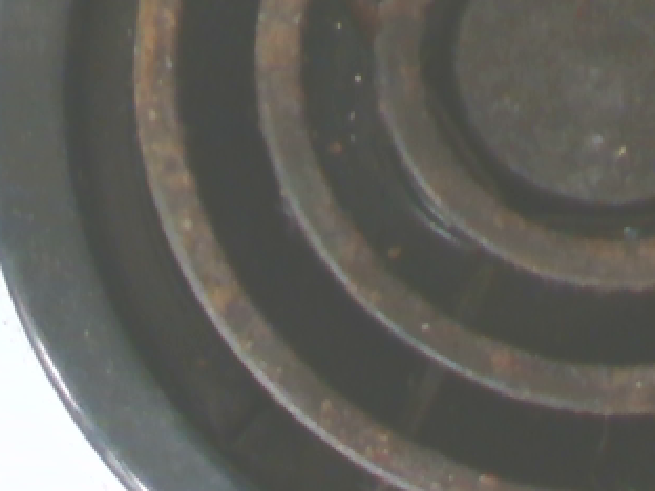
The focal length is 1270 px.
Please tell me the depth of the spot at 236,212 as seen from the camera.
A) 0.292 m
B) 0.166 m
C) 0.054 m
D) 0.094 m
B

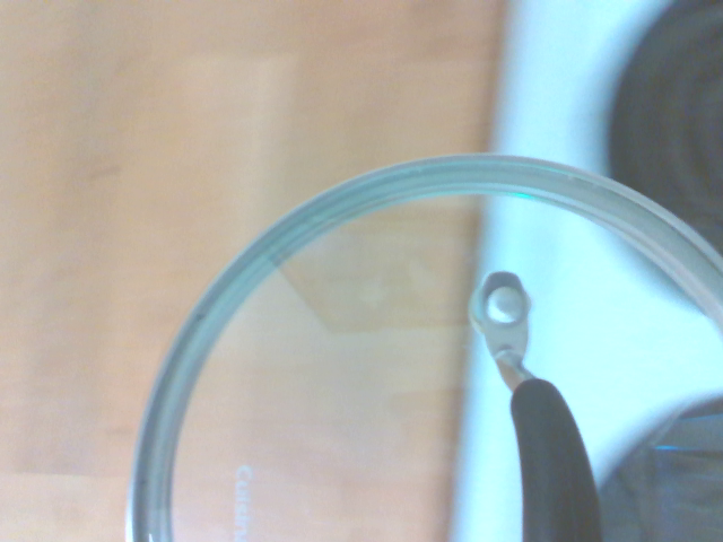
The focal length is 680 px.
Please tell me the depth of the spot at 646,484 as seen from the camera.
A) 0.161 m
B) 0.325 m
B

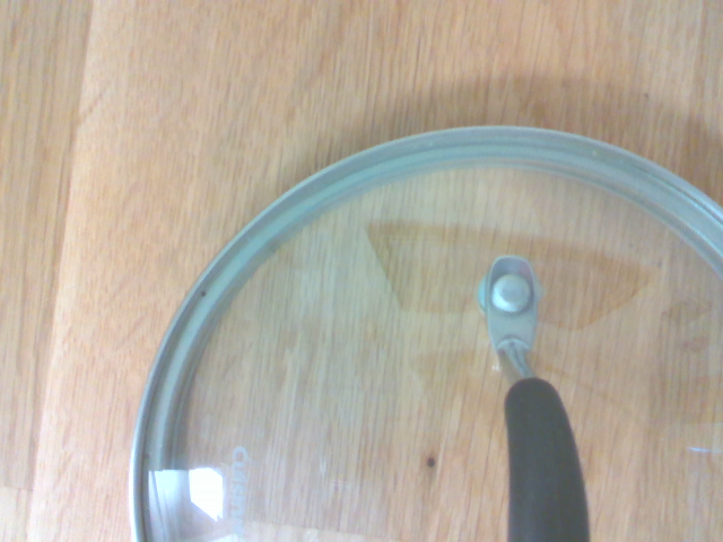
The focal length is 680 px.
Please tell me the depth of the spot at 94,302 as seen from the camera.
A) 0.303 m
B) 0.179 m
B

